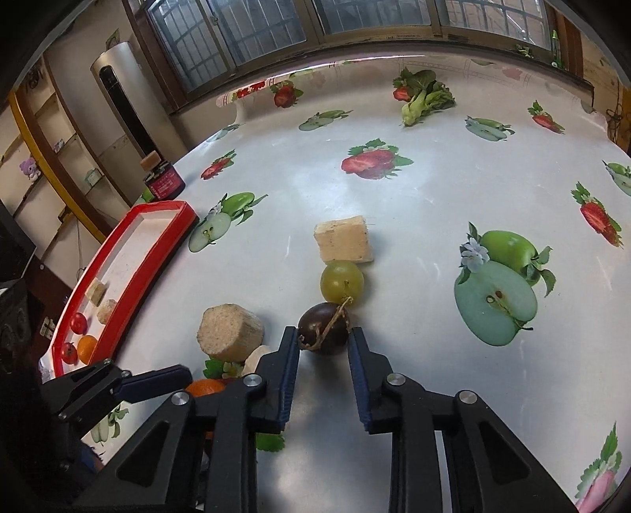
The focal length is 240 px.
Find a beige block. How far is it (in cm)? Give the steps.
Pixel: (342, 239)
Opposite edges: (319, 246), (368, 237)
Apparent span = sqrt((368 - 319)^2 + (246 - 237)^2) = 50 px
Actual span: about 3.1 cm
Distance from the camera = focal length * actual span / apparent span = 240 * 3.1 / 50 = 14.9 cm
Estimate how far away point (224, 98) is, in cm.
40.4
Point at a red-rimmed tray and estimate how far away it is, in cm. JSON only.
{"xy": [137, 250], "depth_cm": 27.7}
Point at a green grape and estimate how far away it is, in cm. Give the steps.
Pixel: (342, 278)
Opposite edges: (320, 282), (363, 282)
Apparent span = 363 - 320 = 43 px
Actual span: about 2.5 cm
Distance from the camera = focal length * actual span / apparent span = 240 * 2.5 / 43 = 14.0 cm
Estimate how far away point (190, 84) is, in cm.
134.9
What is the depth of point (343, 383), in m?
0.120
